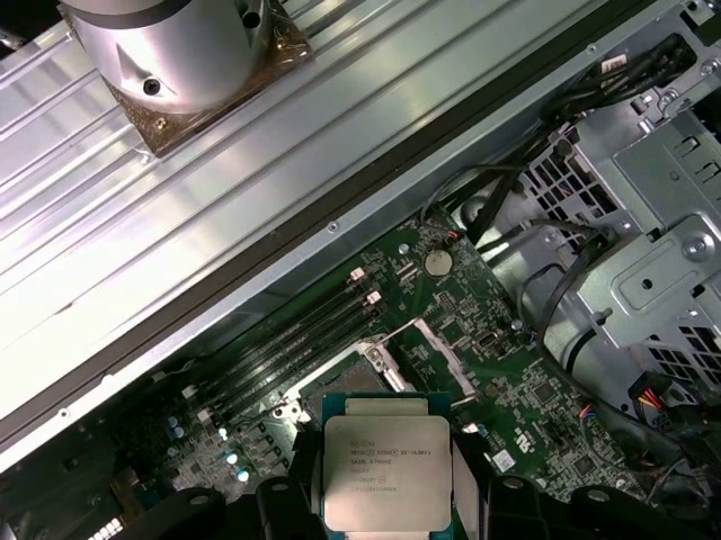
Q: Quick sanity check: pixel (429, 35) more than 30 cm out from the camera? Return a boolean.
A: true
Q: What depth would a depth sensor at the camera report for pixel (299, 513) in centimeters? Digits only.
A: 9.4
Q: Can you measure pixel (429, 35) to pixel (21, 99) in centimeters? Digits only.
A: 35.7
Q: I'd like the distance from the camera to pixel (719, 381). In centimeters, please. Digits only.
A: 27.8
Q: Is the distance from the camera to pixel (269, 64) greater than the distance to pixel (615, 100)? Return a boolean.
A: true
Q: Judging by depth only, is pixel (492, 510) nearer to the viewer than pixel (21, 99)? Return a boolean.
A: true
